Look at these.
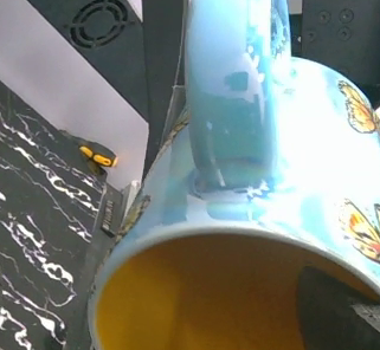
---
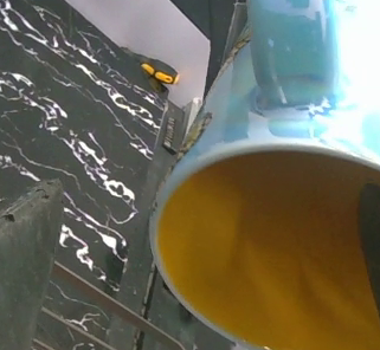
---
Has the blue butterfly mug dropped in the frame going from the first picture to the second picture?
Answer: No
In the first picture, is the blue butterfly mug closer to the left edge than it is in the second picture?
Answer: Yes
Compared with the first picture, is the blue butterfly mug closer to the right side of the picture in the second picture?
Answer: Yes
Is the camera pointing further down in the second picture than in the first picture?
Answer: Yes
